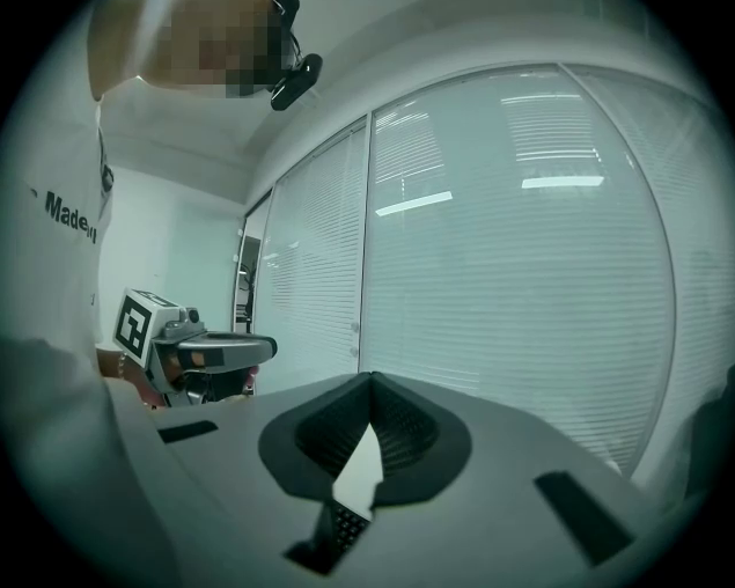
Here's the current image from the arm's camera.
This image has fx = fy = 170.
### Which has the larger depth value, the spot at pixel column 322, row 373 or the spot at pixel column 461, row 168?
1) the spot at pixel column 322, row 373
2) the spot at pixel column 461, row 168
1

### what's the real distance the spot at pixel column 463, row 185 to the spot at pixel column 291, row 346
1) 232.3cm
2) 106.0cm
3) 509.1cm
2

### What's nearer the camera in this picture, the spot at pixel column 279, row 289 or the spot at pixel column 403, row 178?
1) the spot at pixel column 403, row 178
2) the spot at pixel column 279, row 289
1

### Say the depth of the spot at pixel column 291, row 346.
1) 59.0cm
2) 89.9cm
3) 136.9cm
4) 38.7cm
2

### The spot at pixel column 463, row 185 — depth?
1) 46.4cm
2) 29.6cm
1

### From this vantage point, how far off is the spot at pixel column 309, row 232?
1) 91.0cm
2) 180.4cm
1

